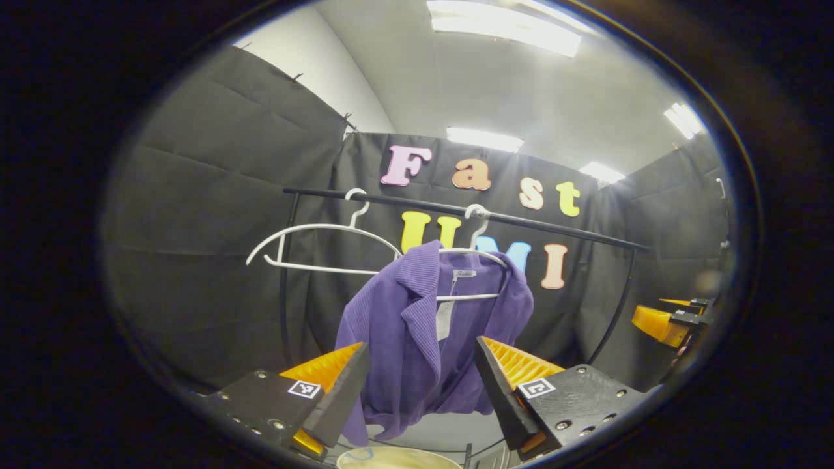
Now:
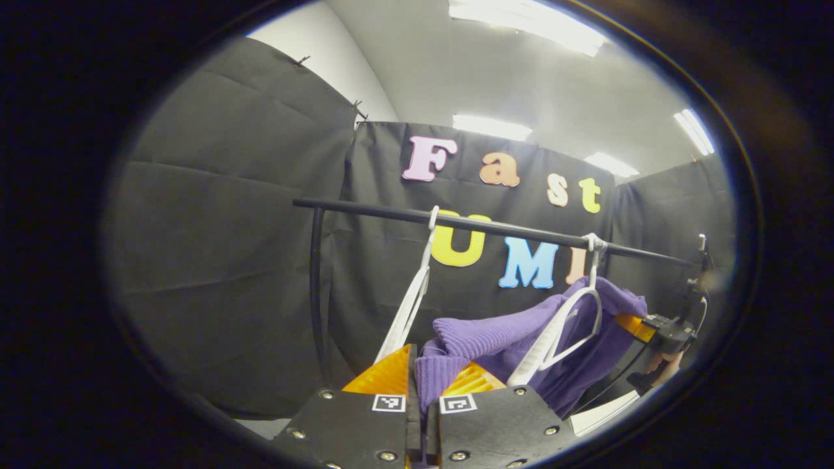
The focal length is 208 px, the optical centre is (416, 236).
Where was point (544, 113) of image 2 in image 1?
[530, 122]
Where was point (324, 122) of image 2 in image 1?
[316, 132]
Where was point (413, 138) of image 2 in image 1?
[393, 147]
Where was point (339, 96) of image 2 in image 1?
[329, 109]
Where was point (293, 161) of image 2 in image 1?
[287, 165]
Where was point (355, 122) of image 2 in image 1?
[344, 133]
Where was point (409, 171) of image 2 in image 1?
[387, 177]
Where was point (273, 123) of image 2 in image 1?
[272, 133]
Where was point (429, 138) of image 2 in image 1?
[406, 147]
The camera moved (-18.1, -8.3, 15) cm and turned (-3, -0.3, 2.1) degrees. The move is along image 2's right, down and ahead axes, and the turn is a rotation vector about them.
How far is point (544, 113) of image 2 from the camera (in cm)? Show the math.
Same point in image 1: (530, 122)
Lens distortion: too large to triangulate
Estimated depth ≈ 189.6 cm
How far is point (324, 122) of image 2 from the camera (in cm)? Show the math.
Same point in image 1: (316, 132)
Lens distortion: too large to triangulate
Estimated depth ≈ 100.4 cm
